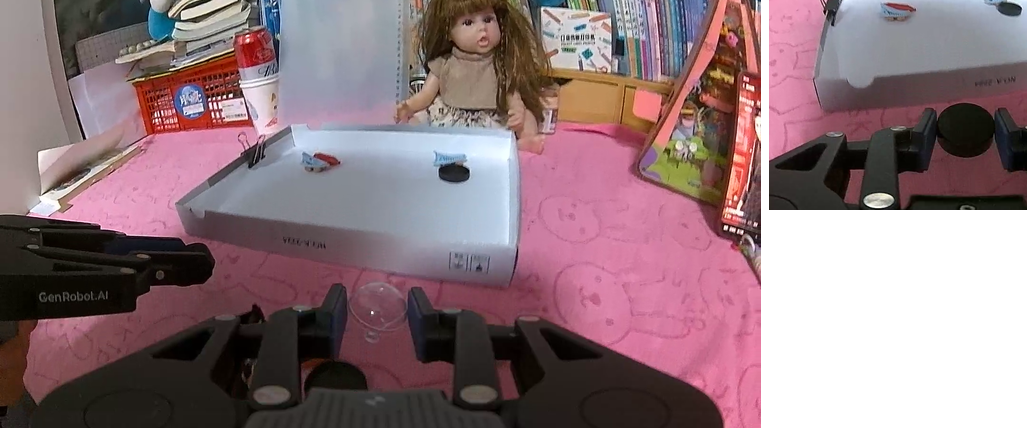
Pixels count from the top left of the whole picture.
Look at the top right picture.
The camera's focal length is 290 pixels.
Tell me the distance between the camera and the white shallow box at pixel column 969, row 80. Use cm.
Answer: About 23.4cm
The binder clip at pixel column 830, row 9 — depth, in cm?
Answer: About 31.1cm
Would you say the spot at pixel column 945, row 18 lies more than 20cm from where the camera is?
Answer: Yes
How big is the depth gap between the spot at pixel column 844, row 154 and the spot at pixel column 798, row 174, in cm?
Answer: About 2.2cm
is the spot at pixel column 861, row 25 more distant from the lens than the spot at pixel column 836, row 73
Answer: Yes
